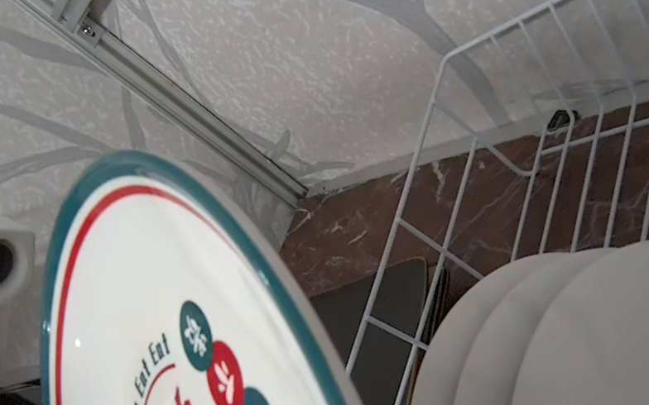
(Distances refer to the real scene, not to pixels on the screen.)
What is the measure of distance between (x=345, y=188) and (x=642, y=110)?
0.393 metres

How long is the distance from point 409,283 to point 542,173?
15.5cm

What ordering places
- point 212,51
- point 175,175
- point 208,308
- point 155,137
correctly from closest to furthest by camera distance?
point 175,175 < point 208,308 < point 212,51 < point 155,137

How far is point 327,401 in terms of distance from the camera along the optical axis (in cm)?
8.0

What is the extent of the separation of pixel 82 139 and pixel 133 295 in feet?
2.198

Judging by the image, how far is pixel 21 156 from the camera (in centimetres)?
72.0

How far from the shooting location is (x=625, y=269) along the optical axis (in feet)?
0.755

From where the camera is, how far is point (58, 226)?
17.6 centimetres

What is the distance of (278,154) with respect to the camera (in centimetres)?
88.7

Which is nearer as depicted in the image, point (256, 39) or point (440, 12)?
point (440, 12)

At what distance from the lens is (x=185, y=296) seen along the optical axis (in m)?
0.145

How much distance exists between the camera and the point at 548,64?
55.5 centimetres

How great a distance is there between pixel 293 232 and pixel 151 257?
2.322 feet

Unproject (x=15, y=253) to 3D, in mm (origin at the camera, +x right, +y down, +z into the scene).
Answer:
(-130, 21, 232)

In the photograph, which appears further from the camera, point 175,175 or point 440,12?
point 440,12

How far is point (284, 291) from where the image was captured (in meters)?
0.090

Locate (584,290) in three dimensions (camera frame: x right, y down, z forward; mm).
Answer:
(105, 35, 227)

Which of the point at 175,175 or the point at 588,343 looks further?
the point at 588,343

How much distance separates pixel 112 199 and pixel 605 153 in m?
0.449

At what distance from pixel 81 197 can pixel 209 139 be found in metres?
0.715

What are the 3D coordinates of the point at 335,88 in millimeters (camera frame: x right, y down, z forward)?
(11, -122, 707)

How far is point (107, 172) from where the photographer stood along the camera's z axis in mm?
146

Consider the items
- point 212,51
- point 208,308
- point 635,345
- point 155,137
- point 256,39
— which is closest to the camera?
point 208,308
